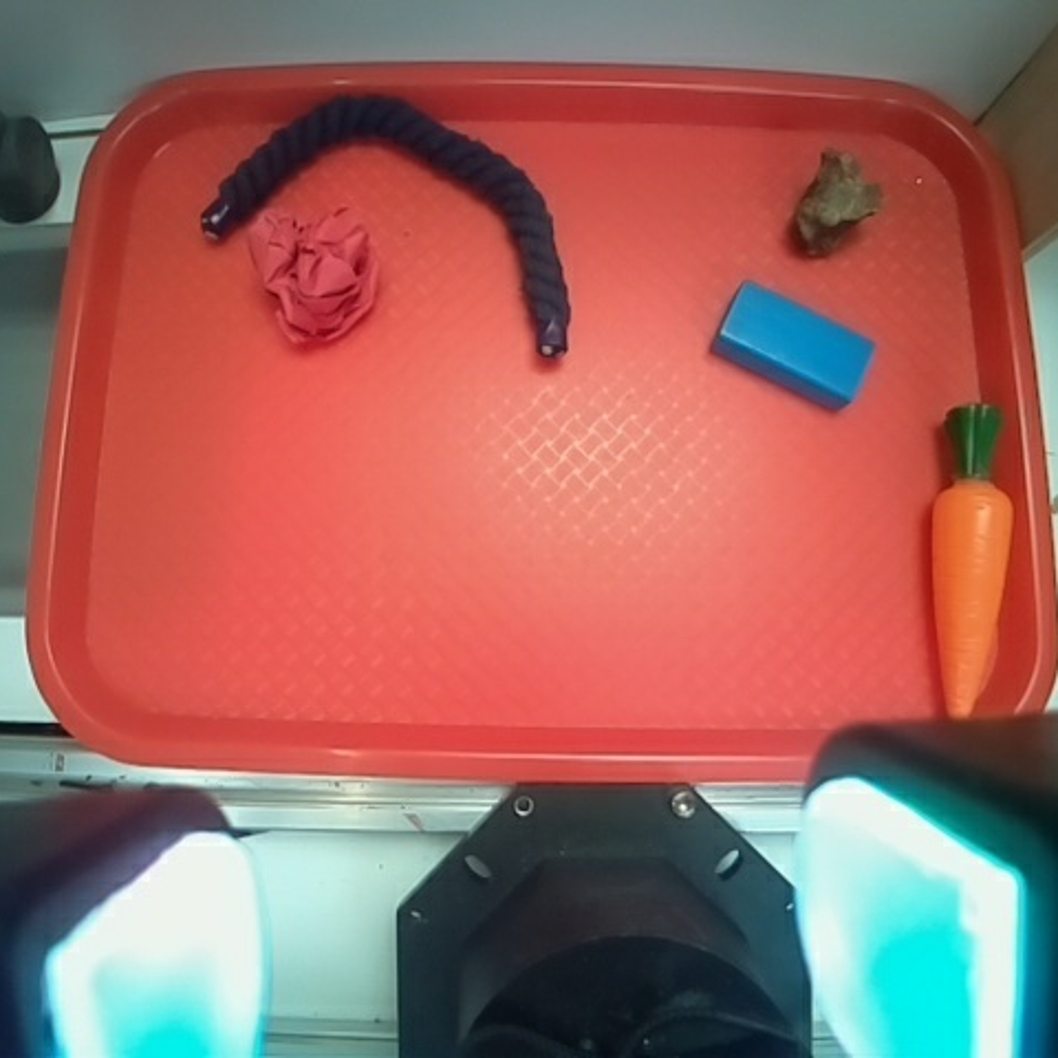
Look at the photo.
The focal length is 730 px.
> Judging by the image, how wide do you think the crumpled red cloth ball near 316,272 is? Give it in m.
0.05 m
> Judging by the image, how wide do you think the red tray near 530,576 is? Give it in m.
0.42 m
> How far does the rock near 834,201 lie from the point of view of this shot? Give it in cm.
29 cm
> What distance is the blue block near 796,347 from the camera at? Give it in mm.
299 mm
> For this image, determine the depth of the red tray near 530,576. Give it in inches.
12 in
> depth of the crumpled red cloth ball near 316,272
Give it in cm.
29 cm
